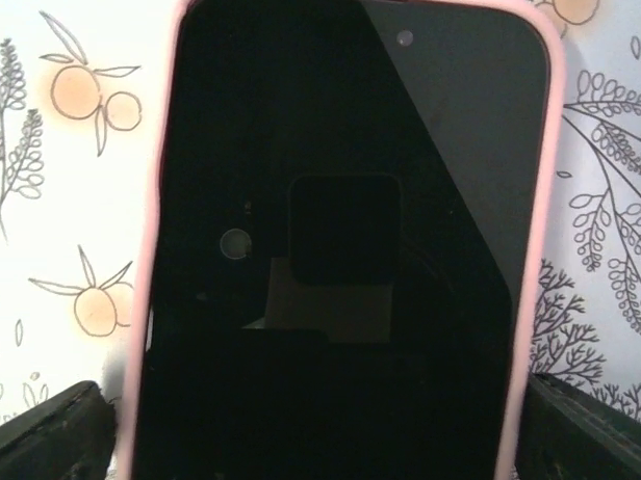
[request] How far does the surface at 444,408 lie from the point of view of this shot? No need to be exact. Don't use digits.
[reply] nine centimetres
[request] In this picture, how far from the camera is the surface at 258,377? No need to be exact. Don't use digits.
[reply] nine centimetres
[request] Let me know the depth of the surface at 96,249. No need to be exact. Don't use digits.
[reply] nine centimetres
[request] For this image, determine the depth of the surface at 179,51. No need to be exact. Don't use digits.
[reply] nine centimetres
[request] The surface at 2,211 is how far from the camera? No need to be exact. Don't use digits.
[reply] nine centimetres
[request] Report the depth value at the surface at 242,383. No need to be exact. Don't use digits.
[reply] nine centimetres
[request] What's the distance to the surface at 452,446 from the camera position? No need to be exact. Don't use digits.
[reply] nine centimetres
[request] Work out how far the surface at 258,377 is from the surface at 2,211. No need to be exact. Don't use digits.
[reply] seven centimetres
